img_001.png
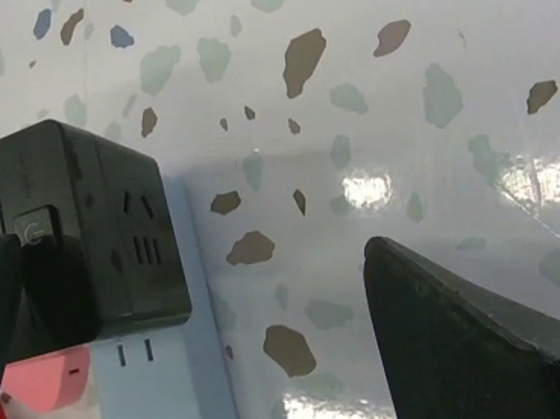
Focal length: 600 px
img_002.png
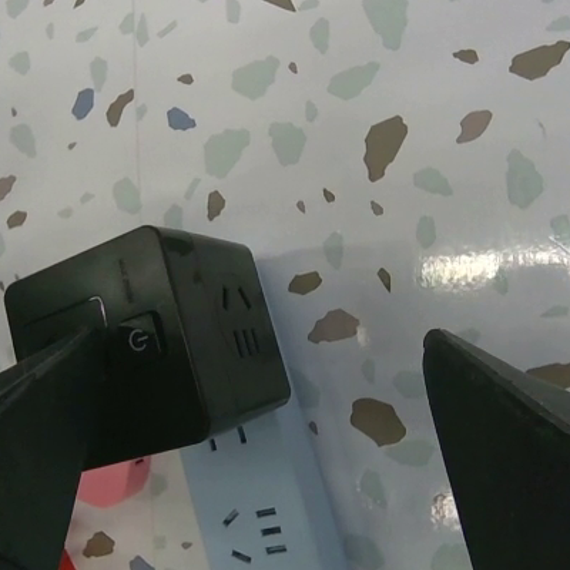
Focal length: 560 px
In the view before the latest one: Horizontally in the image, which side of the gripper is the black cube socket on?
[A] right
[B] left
[B] left
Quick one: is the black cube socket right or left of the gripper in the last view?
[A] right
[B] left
[B] left
